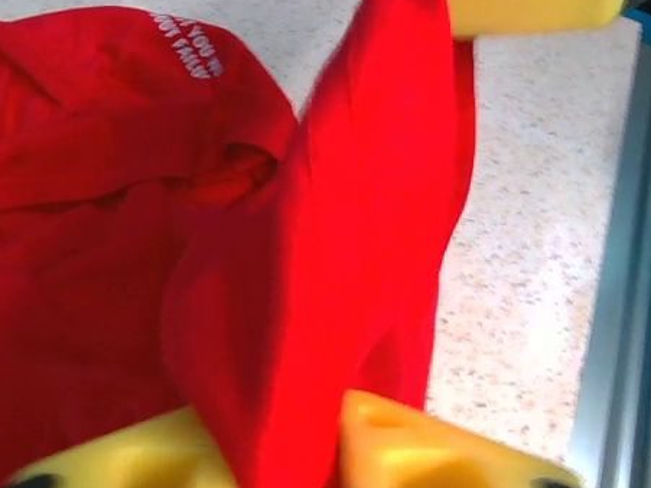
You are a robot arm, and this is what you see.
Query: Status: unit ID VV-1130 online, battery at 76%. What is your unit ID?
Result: VV-1130
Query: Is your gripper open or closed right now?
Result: Partly open, with fabric between the fingers
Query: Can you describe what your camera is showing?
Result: Red fabric with some white printed text lies on a pale speckled surface, with part of it raised between yellow gripper fingers and another yellow object near the top.
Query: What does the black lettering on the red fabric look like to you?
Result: The lettering on the red fabric is white, not black.
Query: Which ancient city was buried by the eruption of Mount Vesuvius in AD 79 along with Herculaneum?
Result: Pompeii was buried by that eruption.
Query: Which one's nearer, the surface at 230,354 or the spot @ 44,228?
Result: the surface at 230,354
Query: Please estimate how far the surface at 90,316 lies from the spot @ 44,228.
Result: about 5.7 cm
Query: Is the separation between the surface at 231,415 and the camera under 13 cm? Reply YES or NO.
Result: YES
Query: How much distance separates the camera from the surface at 90,316?
Result: about 24.7 cm
